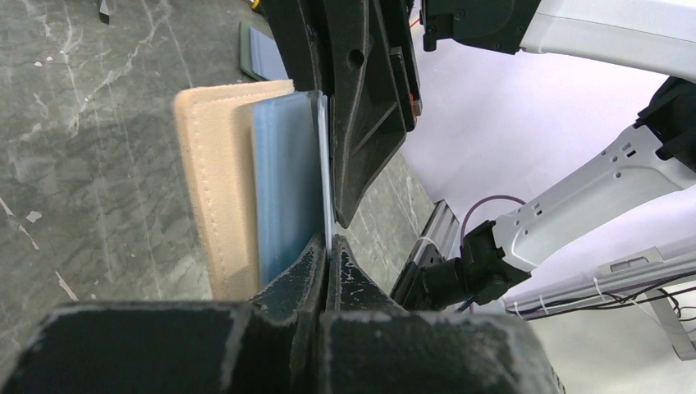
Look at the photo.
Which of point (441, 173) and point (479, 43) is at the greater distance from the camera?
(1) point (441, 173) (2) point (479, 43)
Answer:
(1)
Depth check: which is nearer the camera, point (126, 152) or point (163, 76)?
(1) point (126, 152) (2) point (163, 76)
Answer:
(1)
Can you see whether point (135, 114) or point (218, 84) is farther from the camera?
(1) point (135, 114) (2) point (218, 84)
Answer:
(2)
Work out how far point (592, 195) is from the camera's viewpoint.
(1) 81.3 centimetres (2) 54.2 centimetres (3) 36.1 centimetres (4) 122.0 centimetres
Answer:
(3)
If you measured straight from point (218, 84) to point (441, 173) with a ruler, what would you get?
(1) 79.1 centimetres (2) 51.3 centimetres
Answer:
(2)
